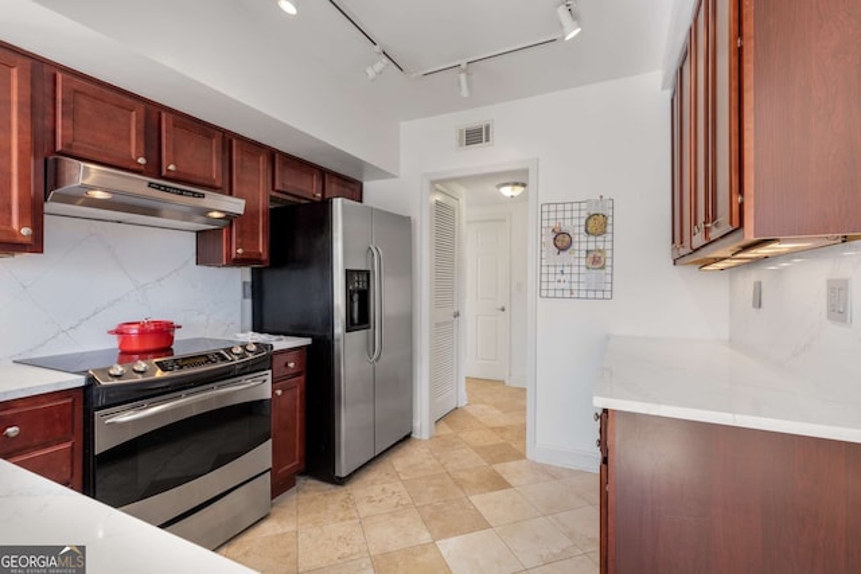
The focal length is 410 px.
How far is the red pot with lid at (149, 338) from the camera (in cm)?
198.3
